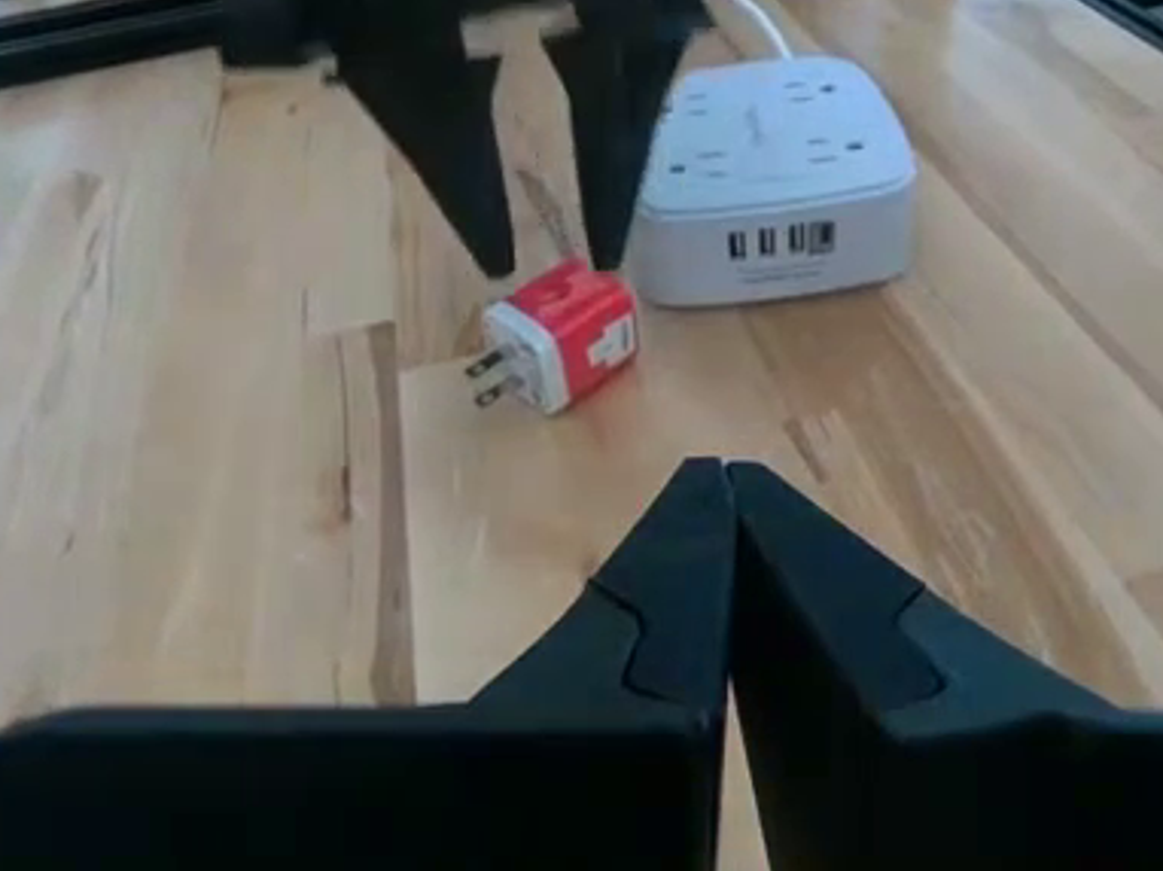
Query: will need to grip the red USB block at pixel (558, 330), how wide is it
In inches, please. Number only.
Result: 2
